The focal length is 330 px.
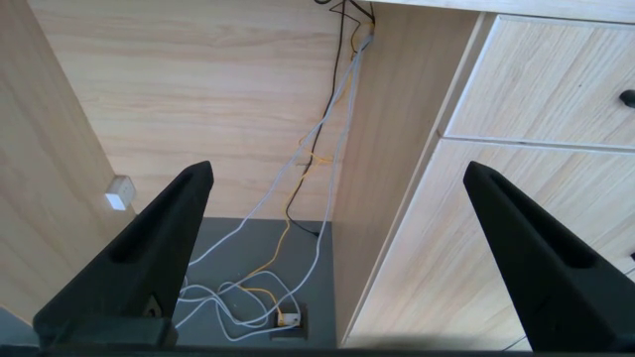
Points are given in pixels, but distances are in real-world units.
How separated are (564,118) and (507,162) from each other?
6.4cm

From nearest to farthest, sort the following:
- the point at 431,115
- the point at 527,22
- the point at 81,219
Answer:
the point at 527,22
the point at 431,115
the point at 81,219

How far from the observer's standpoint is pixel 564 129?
1.065 feet

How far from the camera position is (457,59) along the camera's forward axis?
0.312 meters

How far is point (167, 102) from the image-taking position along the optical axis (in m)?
0.897

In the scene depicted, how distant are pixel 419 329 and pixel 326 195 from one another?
0.534 m

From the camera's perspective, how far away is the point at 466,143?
0.339 meters

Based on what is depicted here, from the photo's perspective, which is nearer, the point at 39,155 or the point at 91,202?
the point at 39,155

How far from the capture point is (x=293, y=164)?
1.048 m

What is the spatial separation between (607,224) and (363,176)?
407mm

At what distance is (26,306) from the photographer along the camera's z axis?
781 millimetres

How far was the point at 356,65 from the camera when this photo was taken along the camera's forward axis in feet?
2.577

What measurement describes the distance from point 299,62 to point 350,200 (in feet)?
1.189

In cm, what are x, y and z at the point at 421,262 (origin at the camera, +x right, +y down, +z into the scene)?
(16.0, 11.4, 51.9)

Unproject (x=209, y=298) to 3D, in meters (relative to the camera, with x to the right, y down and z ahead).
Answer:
(-0.335, 0.344, 1.052)

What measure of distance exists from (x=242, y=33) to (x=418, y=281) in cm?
64.5

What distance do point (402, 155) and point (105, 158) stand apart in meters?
0.937

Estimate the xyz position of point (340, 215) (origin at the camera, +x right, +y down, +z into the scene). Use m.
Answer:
(0.071, 0.083, 1.021)

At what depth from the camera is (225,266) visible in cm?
112.1

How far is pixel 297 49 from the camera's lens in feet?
2.576

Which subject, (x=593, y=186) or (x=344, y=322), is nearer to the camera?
(x=593, y=186)

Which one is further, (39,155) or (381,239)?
(39,155)

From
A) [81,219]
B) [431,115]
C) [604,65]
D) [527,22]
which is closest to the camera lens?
[527,22]
